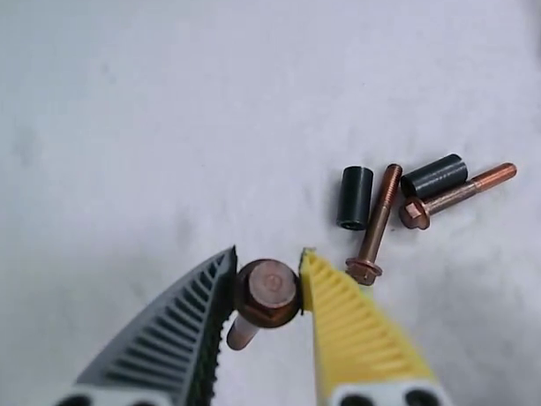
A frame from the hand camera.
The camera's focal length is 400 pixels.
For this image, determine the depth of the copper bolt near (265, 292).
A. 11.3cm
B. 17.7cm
A
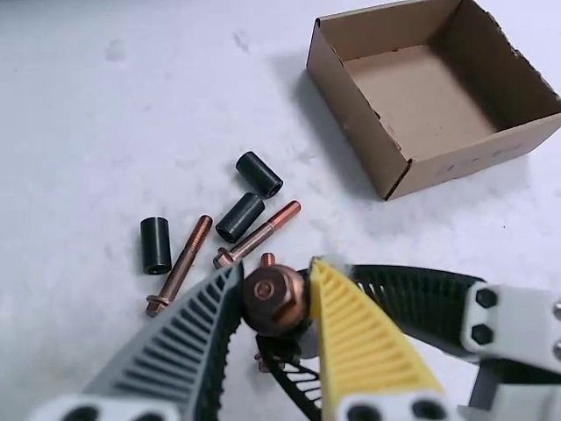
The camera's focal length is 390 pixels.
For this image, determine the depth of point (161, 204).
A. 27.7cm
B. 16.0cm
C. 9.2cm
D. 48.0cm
A
